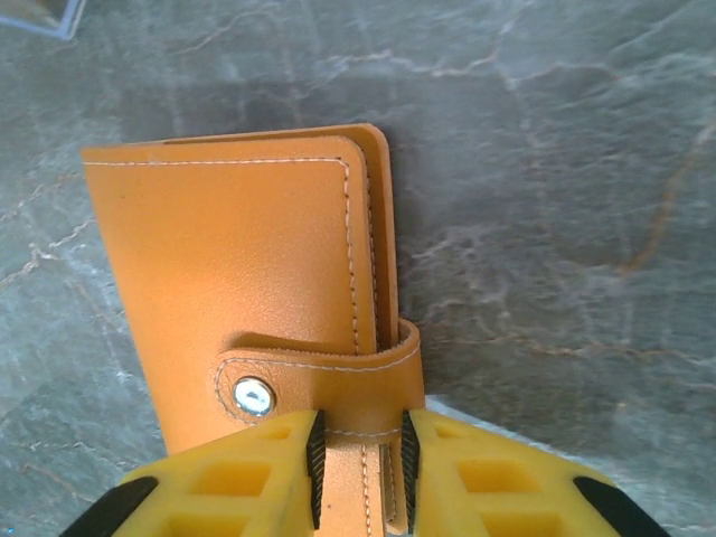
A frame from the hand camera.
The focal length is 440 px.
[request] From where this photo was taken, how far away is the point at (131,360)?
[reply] I'd estimate 5.9 in.
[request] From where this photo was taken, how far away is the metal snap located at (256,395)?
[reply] I'd estimate 3.7 in.
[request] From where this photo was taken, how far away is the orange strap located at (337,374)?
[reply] I'd estimate 3.4 in.
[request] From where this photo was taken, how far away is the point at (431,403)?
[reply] I'd estimate 4.0 in.
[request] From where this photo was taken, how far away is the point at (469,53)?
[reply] I'd estimate 2.9 in.
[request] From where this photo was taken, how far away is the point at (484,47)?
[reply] I'd estimate 2.9 in.
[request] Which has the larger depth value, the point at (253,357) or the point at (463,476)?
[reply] The point at (253,357) sits farther back.
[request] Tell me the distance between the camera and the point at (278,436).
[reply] Its depth is about 3.1 in.
